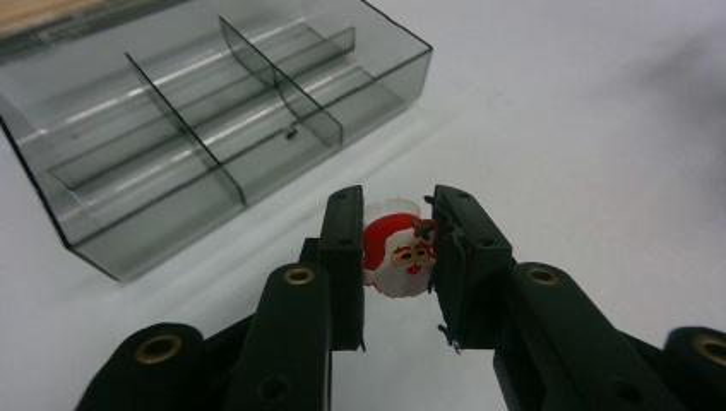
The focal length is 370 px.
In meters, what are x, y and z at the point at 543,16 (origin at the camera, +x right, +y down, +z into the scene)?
(0.143, -0.151, 0.293)

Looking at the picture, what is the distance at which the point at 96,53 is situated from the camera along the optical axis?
0.653 ft

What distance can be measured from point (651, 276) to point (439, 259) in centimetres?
15.8

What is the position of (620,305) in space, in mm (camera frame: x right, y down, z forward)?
(120, 47, 173)

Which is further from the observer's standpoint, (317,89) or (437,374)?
(317,89)

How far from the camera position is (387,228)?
85 millimetres

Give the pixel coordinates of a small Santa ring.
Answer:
(398, 256)

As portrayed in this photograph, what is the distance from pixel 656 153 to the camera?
8.80 inches

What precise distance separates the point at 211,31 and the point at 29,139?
0.382 ft

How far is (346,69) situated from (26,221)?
19.1 cm

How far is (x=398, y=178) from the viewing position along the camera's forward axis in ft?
0.666

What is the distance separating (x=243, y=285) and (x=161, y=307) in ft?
0.116

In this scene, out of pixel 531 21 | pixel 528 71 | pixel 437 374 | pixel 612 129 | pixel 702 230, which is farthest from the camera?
pixel 531 21

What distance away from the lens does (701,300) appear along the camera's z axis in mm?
176

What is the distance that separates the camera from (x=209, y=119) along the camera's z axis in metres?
0.213

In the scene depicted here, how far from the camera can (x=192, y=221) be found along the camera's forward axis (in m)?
0.165

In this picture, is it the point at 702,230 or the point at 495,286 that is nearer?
the point at 495,286

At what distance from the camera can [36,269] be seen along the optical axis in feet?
0.542
